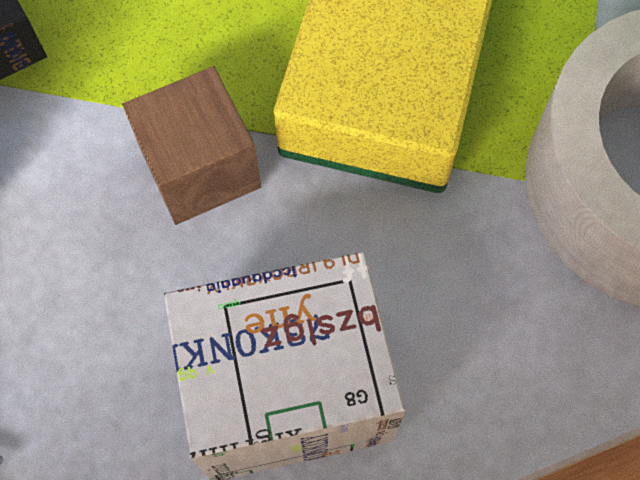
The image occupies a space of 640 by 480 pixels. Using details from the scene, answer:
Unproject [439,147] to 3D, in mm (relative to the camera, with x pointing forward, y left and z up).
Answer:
(350, -46, 35)

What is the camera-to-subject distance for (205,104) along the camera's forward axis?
0.35 metres

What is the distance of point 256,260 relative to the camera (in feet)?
1.22

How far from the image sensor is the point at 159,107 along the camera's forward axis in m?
0.35

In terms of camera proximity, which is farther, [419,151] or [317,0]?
[317,0]

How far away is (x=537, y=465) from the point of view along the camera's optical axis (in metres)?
0.34

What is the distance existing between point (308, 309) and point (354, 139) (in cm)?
8.5

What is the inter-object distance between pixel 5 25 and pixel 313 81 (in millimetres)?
131

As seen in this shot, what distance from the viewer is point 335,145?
1.200 feet

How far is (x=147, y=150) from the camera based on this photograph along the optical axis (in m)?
0.35

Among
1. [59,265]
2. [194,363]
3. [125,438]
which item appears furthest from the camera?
[59,265]

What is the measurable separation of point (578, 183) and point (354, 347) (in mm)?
105

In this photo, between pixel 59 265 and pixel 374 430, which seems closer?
pixel 374 430

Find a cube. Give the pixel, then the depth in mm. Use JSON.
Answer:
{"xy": [194, 144], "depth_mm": 348}

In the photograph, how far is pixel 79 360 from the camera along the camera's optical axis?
358 mm

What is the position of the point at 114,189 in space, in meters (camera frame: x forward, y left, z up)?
(0.385, 0.087, 0.021)

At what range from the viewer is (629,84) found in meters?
0.38

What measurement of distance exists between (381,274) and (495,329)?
50 millimetres
